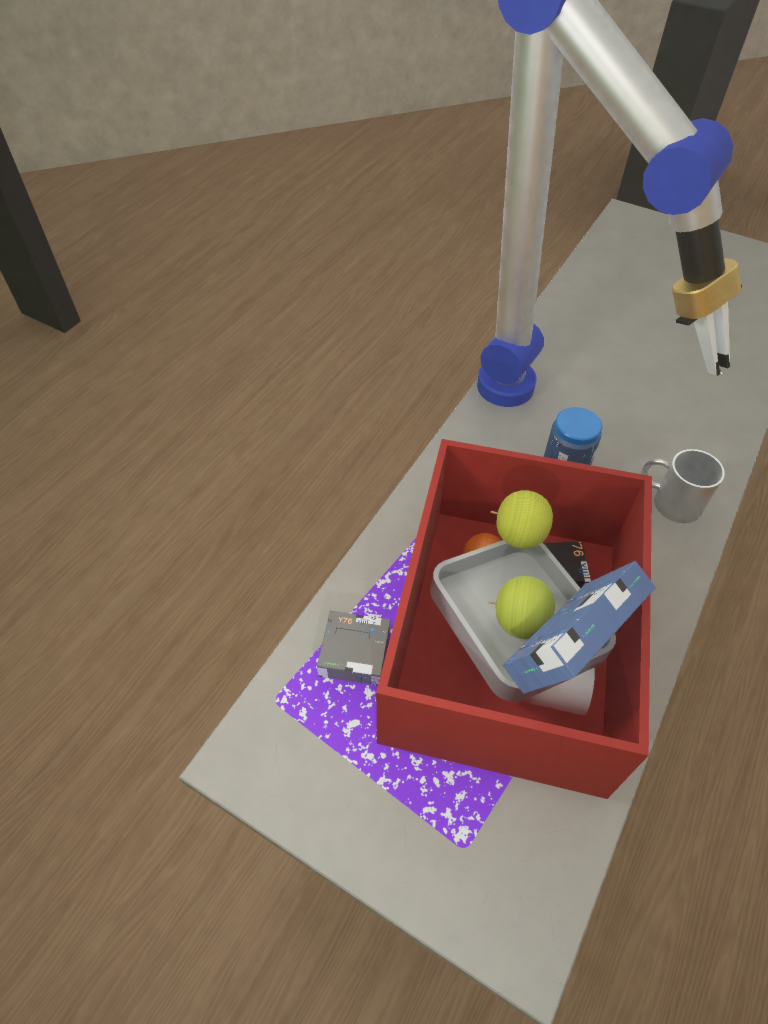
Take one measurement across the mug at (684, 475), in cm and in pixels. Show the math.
True span ≈ 10.2 cm
Opposite edges: (675, 455), (701, 514)
Apparent span = sqrt((701 - 675)^2 + (514 - 455)^2) = 64 px
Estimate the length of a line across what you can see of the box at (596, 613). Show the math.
True span ≈ 20.6 cm
Opposite edges: (520, 688), (641, 570)
Apparent span = sqrt((641 - 520)^2 + (688 - 570)^2) = 169 px
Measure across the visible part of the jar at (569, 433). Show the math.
True span ≈ 7.6 cm
Opposite edges: (551, 428), (598, 442)
Apparent span = sqrt((598 - 551)^2 + (442 - 428)^2) = 49 px
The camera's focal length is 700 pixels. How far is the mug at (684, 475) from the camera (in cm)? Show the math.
Depth = focal length * true span / apparent span = 700 * 10.2 / 64 = 111.6 cm
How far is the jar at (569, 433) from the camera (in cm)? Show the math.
Depth = focal length * true span / apparent span = 700 * 7.6 / 49 = 108.6 cm
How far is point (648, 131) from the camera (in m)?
0.859
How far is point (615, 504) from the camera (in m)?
1.034
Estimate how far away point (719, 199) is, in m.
0.897
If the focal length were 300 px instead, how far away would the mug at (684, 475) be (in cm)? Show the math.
Depth = focal length * true span / apparent span = 300 * 10.2 / 64 = 47.8 cm
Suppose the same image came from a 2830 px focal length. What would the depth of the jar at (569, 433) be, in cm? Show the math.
Depth = focal length * true span / apparent span = 2830 * 7.6 / 49 = 438.9 cm
